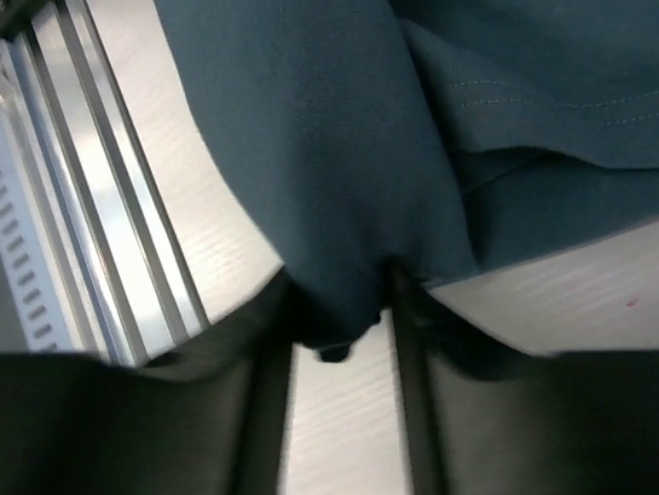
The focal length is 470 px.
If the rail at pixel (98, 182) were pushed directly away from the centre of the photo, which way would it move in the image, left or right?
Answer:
Left.
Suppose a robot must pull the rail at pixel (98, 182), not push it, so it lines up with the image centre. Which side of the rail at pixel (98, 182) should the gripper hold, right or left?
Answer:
Right.
